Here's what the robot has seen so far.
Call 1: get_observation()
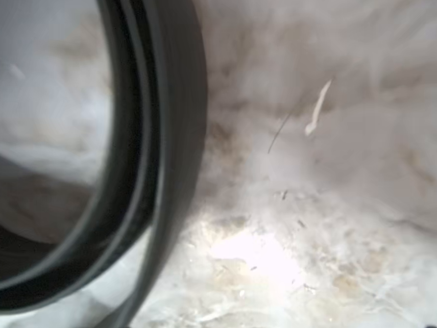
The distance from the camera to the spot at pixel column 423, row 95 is 9.7 centimeters.
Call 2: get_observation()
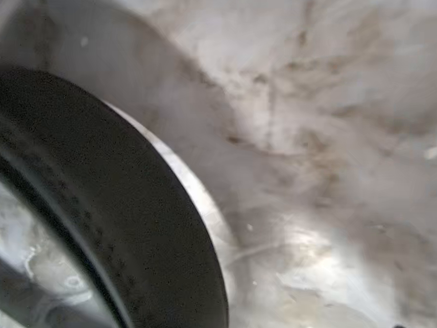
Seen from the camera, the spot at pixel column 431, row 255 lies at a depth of 8.7 centimeters.
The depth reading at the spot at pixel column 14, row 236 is 15.5 centimeters.
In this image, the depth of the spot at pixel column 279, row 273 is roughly 11.0 centimeters.
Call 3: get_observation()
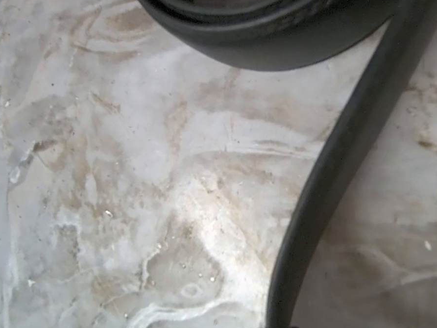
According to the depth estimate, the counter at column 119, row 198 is 15.1 centimeters from the camera.
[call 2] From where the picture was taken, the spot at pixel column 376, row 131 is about 8.4 centimeters away.
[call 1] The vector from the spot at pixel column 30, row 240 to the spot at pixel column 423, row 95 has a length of 16.5 centimeters.
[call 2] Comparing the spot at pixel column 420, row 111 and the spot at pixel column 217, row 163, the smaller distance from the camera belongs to the spot at pixel column 420, row 111.
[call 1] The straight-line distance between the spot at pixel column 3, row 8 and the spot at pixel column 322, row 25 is 11.1 centimeters.
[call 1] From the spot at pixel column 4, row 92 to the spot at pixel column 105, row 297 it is 8.7 centimeters.
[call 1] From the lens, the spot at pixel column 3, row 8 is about 13.0 centimeters away.
